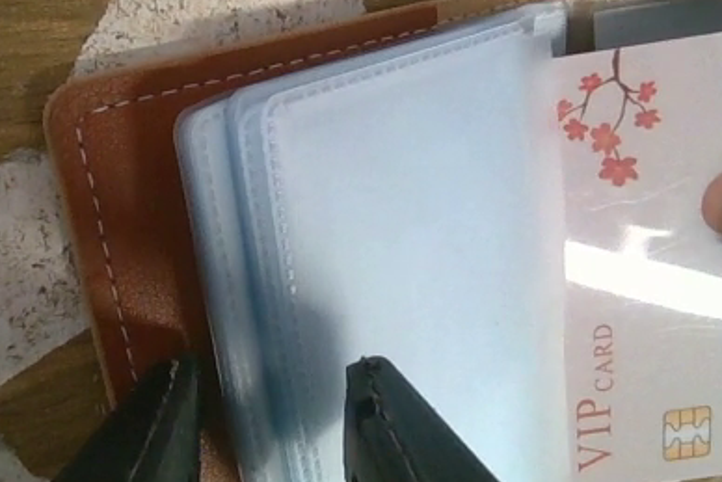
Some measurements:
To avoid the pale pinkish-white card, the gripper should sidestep left.
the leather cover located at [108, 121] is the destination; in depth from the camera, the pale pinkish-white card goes closer
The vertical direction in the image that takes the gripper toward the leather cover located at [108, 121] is up.
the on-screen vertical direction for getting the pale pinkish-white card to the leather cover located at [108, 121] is up
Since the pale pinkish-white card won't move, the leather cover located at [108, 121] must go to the right in the image to meet it.
